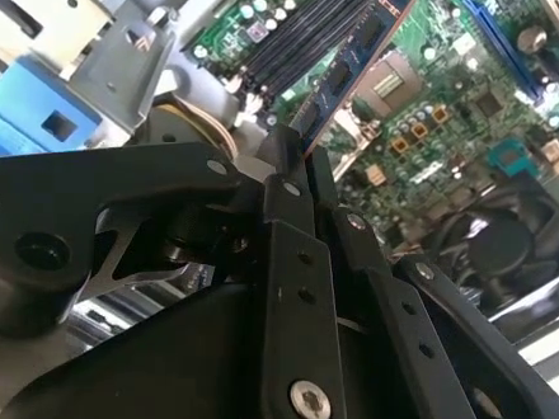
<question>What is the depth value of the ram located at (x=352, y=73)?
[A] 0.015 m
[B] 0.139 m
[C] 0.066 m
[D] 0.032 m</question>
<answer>B</answer>
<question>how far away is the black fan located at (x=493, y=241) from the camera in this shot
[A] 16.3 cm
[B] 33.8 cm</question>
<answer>B</answer>
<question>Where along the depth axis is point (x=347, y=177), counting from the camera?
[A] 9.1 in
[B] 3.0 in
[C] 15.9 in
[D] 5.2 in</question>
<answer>C</answer>
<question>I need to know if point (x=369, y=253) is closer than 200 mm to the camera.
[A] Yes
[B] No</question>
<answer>A</answer>
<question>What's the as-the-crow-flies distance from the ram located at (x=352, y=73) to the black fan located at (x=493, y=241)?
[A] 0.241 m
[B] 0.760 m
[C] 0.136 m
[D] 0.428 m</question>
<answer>A</answer>
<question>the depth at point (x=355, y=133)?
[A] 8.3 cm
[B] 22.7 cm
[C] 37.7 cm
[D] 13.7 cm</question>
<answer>C</answer>
